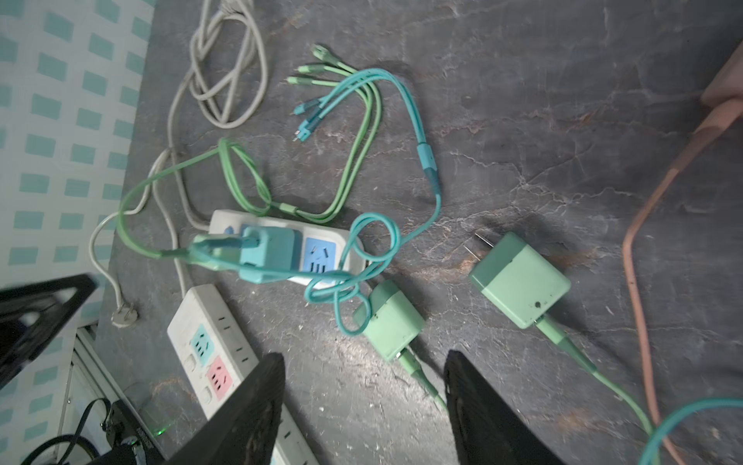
In a mirror-image copy of this picture, where would the green charger plug near (x=396, y=323) be relative to the white power strip near (x=218, y=357): left or right?
Answer: left
Working right-to-left across the frame, which of the white power strip near (x=218, y=357) and the green charger plug near (x=396, y=323) gets handled last, the white power strip near (x=218, y=357) or the green charger plug near (x=396, y=323)?
Answer: the white power strip
